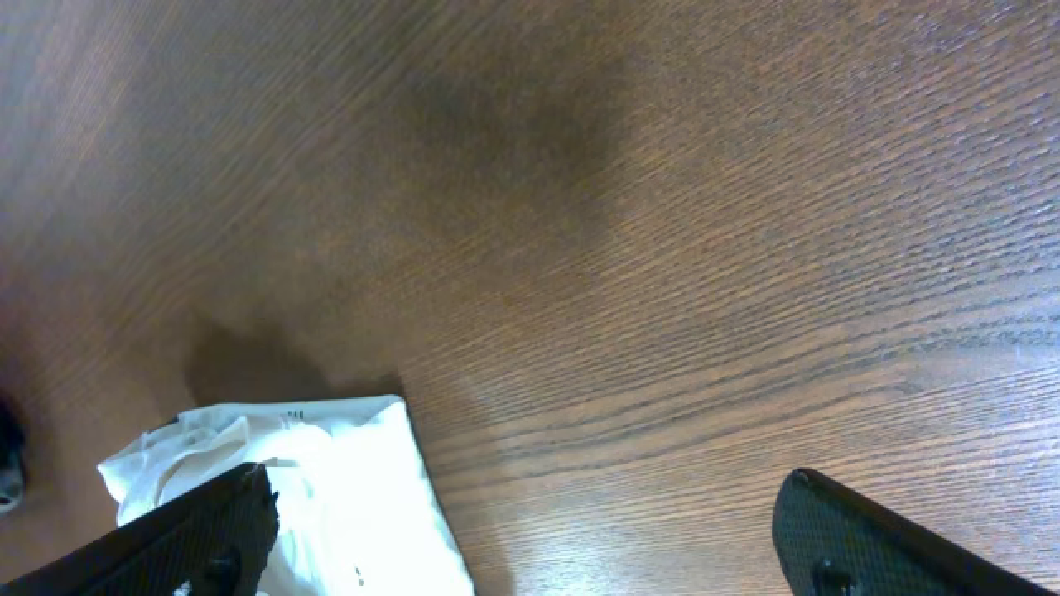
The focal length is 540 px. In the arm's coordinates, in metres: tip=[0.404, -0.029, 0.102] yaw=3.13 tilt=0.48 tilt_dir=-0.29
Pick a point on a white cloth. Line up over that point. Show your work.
White cloth: at (366, 543)
Spot straight below the gripper: (667, 312)
Error right in the picture ≈ -0.138 m
Error up in the picture ≈ -0.143 m
Picture right, in the arm's axes = (cos(yaw), sin(yaw)) = (cos(3.13), sin(3.13)) = (-1.000, 0.012)
Picture up, in the arm's axes = (-sin(yaw), cos(yaw)) = (-0.012, -1.000)
Move = error right × picture right + error up × picture up = -0.138 × (-1.000, 0.012) + (-0.143) × (-0.012, -1.000) = (0.140, 0.141) m
Target = tip + move = (0.404, -0.029) + (0.140, 0.141) = (0.544, 0.112) m
Length of the move = √(0.140² + 0.141²) = 0.199 m
Already lined up (within 0.02 m)? 0.199 ≥ 0.02, so no
